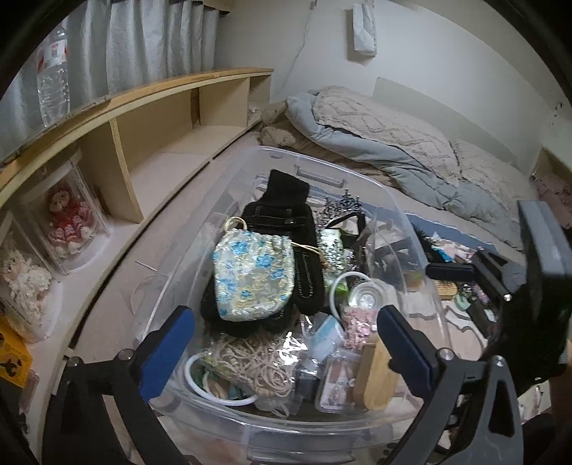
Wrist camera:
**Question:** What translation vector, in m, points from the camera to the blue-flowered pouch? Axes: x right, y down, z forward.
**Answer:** (-0.033, 0.020, 0.234)

